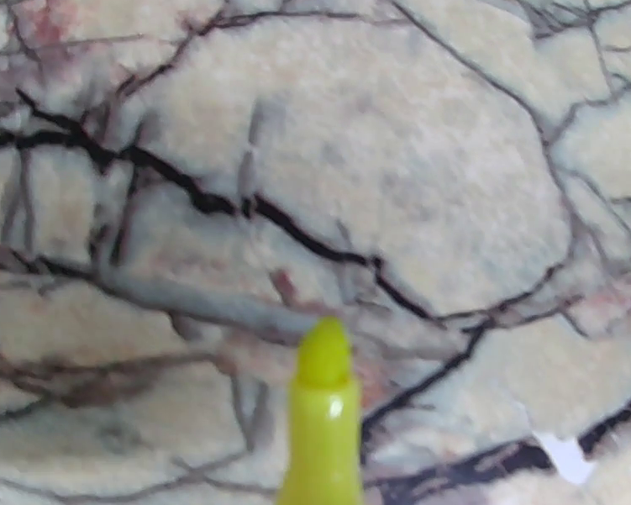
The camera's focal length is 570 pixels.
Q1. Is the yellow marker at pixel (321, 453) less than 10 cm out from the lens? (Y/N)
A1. Y.

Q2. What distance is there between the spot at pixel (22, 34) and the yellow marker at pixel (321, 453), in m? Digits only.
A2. 0.153

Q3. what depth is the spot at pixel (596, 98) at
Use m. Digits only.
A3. 0.183

